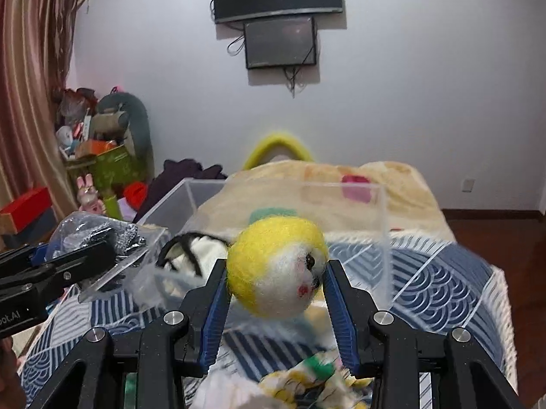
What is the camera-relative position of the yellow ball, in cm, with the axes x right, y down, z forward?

(0.1, 2.1, 10.1)

